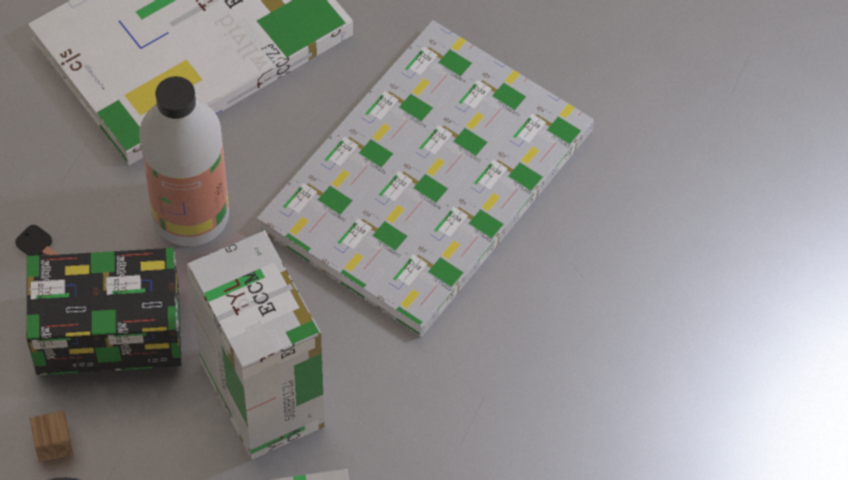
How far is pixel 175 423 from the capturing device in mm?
1899

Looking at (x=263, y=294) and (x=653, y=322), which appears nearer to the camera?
(x=263, y=294)

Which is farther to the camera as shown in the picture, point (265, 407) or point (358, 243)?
point (358, 243)

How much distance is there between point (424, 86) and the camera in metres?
2.03

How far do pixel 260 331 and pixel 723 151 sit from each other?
0.48 meters

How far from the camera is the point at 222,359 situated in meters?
1.81

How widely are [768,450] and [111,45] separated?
63.7cm

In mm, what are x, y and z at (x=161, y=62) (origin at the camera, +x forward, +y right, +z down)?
(2036, -218, -148)

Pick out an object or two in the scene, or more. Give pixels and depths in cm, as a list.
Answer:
- book [425,177]: 199.0 cm
- key [35,241]: 197.1 cm

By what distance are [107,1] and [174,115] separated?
0.27m

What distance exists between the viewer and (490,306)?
6.411 feet

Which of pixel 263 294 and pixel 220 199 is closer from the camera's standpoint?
pixel 263 294

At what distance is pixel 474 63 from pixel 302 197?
0.631 feet

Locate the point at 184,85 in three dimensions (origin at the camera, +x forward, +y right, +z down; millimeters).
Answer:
(1837, -180, -116)

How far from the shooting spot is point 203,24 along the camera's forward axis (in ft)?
6.74

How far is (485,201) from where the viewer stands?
1.98 metres

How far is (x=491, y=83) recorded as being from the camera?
6.680 feet

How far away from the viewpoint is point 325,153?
2000mm
